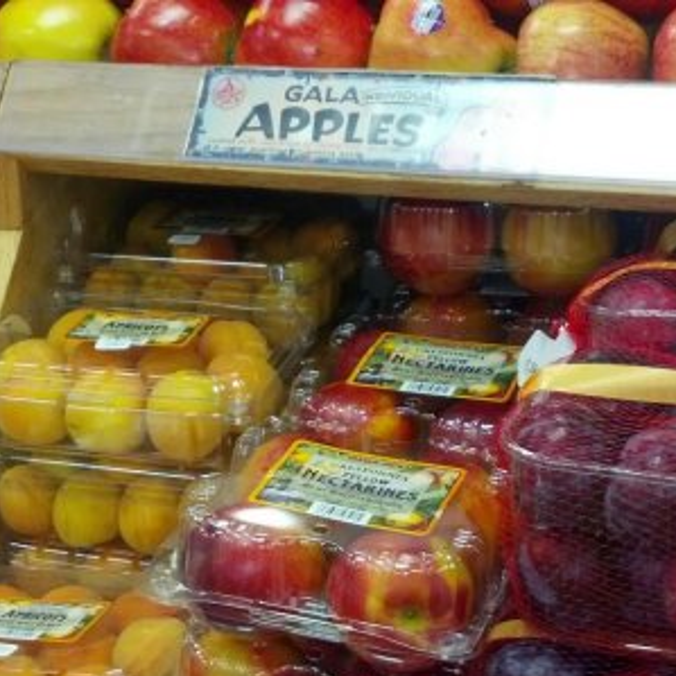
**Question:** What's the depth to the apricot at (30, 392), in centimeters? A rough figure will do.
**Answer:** ~121cm.

